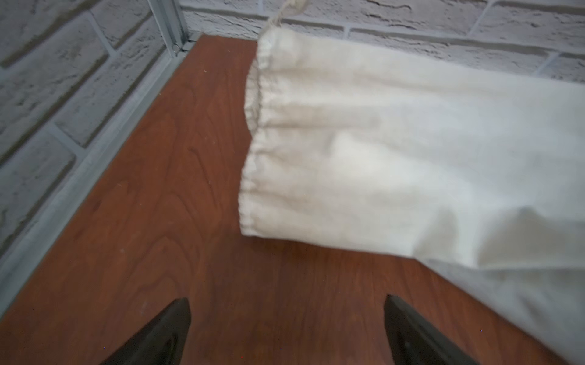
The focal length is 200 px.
I want to know how far the spot at (186, 82) is from the hem located at (253, 142).
Answer:
184 mm
Is the spot at (46, 53) in front of the spot at (450, 288), as seen from the camera? (Y/N)
Answer:
N
distance from camera to the hem located at (253, 142)?
Answer:
157 mm
Estimate the distance between the camera and the spot at (352, 15).
Answer:
315 mm
